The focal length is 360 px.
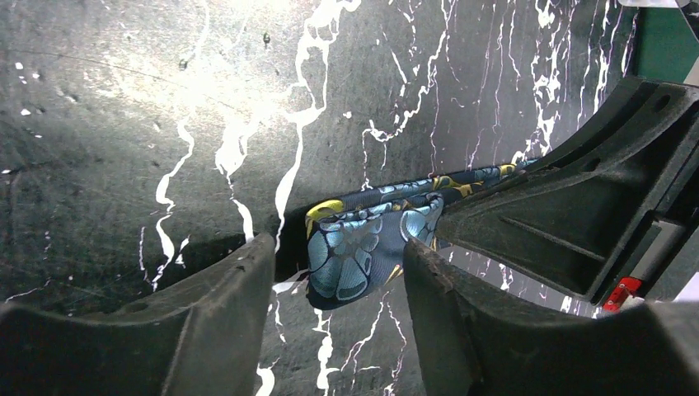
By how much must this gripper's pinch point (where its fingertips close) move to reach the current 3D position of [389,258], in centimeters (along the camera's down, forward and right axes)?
(0.8, 1.2, 2.3)

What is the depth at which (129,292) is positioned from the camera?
123mm

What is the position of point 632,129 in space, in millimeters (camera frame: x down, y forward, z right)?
(-30, 148, 122)

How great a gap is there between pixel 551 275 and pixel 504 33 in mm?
159

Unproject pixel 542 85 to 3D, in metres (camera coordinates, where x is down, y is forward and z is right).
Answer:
(-0.090, 0.273, 0.155)

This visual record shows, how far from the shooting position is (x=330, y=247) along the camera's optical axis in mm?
139

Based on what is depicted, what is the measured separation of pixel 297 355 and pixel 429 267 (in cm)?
9.7

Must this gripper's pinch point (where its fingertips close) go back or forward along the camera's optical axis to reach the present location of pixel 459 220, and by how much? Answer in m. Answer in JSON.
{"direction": "forward", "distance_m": 0.034}

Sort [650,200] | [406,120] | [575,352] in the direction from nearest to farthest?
[575,352] → [650,200] → [406,120]

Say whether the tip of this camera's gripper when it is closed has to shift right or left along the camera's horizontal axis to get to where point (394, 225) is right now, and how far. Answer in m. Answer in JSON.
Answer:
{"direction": "right", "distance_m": 0.026}

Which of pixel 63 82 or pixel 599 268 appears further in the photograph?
pixel 599 268

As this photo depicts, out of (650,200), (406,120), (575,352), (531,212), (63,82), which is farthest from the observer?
(406,120)

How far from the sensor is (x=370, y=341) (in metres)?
0.200

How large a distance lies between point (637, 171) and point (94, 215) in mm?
207

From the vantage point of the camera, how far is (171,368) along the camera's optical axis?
0.201ft

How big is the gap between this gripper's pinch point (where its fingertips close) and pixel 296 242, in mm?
22

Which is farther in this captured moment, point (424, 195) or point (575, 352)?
point (424, 195)

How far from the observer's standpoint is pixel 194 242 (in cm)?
13.4

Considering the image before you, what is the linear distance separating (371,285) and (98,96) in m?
0.121

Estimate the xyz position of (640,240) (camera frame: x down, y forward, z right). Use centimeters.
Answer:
(1.7, 15.1, 12.8)

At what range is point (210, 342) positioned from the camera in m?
0.079

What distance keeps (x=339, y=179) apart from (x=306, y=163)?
2.0 centimetres

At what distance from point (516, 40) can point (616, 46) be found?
0.627ft

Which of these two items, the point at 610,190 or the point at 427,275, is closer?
the point at 427,275

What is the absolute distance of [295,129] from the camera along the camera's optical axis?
0.152 meters

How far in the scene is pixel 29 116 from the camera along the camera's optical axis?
101 millimetres

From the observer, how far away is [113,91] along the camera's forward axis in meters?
0.112
